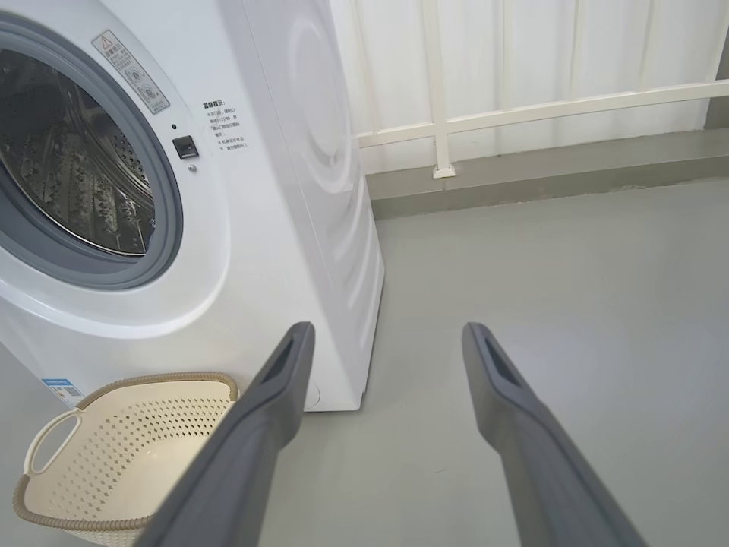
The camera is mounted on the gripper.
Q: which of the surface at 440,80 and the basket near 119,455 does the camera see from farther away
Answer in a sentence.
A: The surface at 440,80 sits farther back.
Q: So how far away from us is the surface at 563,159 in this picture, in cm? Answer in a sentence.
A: That's 111 cm.
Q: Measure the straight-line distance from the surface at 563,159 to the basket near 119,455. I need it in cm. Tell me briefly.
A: About 130 cm apart.
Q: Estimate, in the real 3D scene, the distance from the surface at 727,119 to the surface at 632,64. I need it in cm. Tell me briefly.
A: Best guess: 40 cm.
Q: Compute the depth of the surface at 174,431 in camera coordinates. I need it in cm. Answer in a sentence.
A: The camera is 64 cm from the surface at 174,431.
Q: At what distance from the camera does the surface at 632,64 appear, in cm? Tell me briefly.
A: Roughly 100 cm.
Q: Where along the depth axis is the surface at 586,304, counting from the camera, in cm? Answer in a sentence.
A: I'd say 70 cm.
